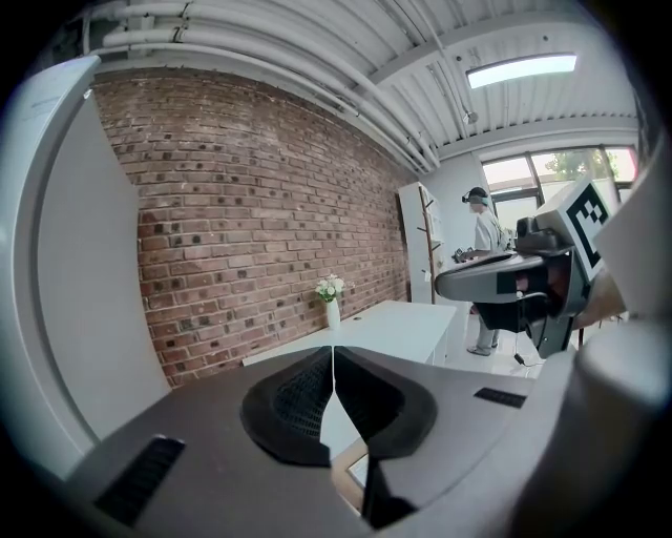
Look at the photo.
shallower of point column 302, row 127 and point column 359, row 128: point column 302, row 127
closest between point column 301, row 187 and point column 382, row 174: point column 301, row 187
real distance point column 302, row 127 to point column 396, row 152: 115 centimetres
which nearer point column 301, row 261 vs point column 407, row 144: point column 301, row 261
point column 396, row 152 observed depth: 134 centimetres
3D distance between point column 301, row 187 and point column 359, row 128: 92 centimetres
